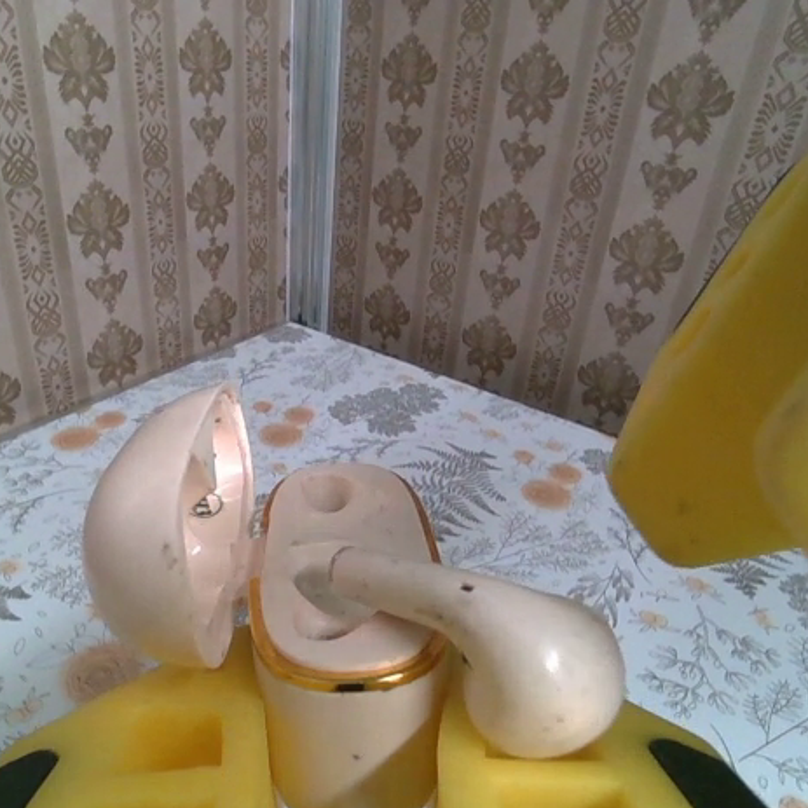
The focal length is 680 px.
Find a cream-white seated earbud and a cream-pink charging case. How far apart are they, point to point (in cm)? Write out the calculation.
Cream-white seated earbud: at (540, 655), depth: about 5.6 cm
Cream-pink charging case: at (355, 690), depth: about 6.4 cm
Offset across the image: about 1.6 cm
Depth offset = 6.4 - 5.6 = 0.8 cm
Straight-line distance = sqrt(offset across the image^2 + depth offset^2) = sqrt(1.6^2 + 0.8^2) = 1.8 cm
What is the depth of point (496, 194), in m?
0.706
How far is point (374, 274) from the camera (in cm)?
84.2
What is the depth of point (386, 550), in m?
0.083
